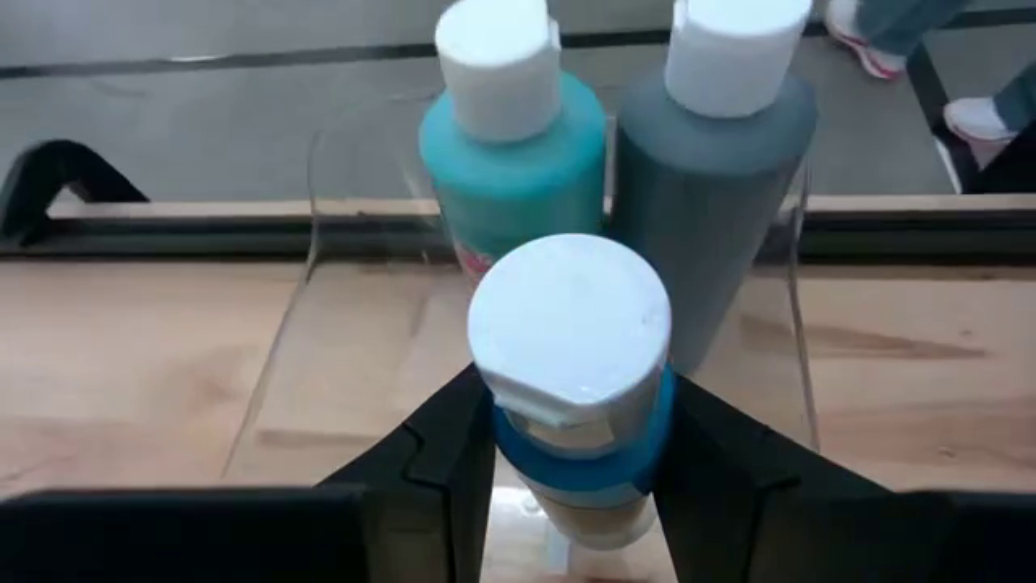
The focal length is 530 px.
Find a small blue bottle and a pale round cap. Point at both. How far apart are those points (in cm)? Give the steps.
Small blue bottle: at (512, 127), depth ≈ 11.8 cm
Pale round cap: at (735, 34), depth ≈ 10.7 cm
Gap in the image plane ≈ 4.8 cm
Depth gap = 11.8 - 10.7 = 1.1 cm
Distance = sqrt(gap in the image plane^2 + depth gap^2) = sqrt(4.8^2 + 1.1^2) = 4.9 cm
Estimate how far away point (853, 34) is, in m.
1.535
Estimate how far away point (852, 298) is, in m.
0.252
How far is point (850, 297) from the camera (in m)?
0.252
